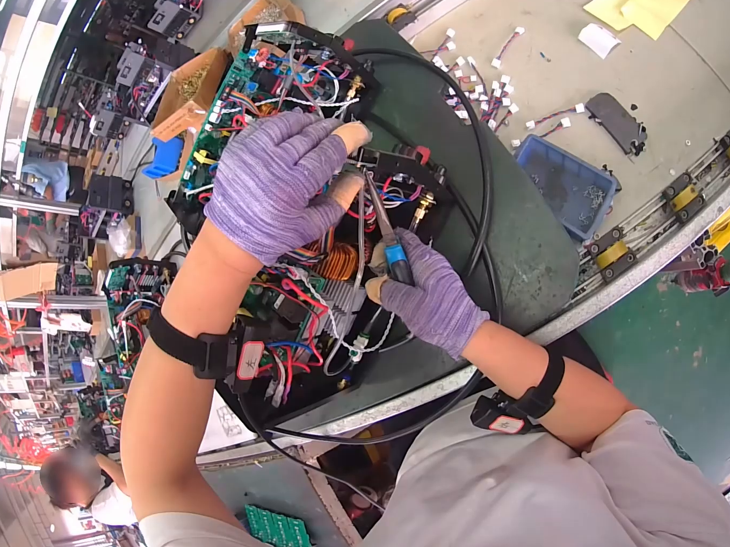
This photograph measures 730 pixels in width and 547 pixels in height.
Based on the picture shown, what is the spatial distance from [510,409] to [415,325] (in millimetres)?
149

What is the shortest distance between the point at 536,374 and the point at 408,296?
0.144 meters

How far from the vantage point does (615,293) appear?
0.302 m

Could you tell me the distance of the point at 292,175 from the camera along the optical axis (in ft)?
0.640

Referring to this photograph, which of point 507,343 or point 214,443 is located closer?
point 507,343

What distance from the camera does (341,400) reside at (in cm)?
48.9

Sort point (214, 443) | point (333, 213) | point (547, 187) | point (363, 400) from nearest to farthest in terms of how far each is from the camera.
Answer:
point (333, 213), point (547, 187), point (363, 400), point (214, 443)

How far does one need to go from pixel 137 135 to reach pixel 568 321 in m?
1.733

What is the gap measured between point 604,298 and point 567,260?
0.066m

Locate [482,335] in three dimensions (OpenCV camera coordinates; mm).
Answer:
(102, 55, 272)

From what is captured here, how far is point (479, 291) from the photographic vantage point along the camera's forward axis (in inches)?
14.96

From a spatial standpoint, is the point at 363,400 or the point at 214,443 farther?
the point at 214,443

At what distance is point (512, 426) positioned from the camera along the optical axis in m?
0.306

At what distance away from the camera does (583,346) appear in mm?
439

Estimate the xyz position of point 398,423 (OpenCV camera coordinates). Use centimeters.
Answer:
(5.7, 26.3, 53.3)

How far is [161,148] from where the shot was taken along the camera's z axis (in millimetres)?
689

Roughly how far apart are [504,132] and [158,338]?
0.523 m

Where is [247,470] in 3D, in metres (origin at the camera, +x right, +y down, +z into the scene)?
(-0.278, 0.468, 0.644)

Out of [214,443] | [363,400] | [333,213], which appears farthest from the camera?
[214,443]

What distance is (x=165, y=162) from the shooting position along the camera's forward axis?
0.708 m

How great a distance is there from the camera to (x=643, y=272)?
0.930 ft

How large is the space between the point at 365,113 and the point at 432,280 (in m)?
0.325

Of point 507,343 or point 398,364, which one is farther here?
point 398,364
